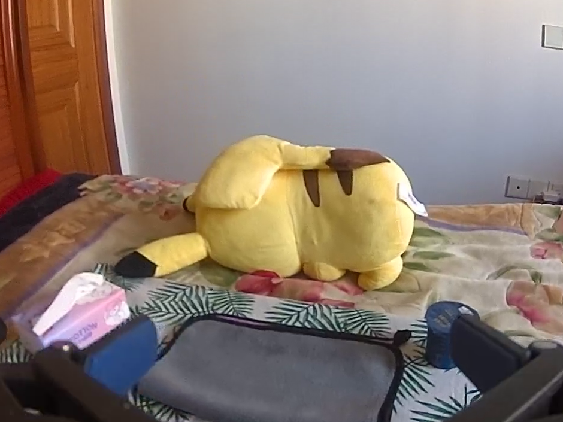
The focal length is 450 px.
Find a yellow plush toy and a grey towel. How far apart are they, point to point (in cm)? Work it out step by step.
Yellow plush toy: at (278, 206), depth ≈ 71.5 cm
Grey towel: at (274, 379), depth ≈ 48.1 cm
Offset in the image plane ≈ 20.1 cm
Depth offset = 71.5 − 48.1 = 23.4 cm
Straight-line distance = √(offset in the image plane² + depth offset²) = √(20.1² + 23.4²) = 30.8 cm
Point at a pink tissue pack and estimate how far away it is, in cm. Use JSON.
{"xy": [88, 306], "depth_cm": 53.3}
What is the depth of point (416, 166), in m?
1.649
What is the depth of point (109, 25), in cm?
172.9
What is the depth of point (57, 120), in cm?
155.8
